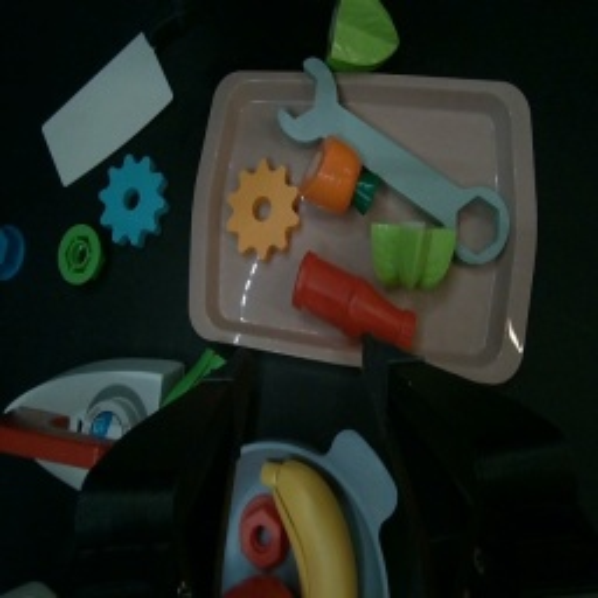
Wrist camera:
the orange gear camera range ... 0.27 metres
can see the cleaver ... Yes
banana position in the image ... <318, 526>
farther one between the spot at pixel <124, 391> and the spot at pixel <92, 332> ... The spot at pixel <92, 332>
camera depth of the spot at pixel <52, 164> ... 0.31 metres
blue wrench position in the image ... <386, 153>
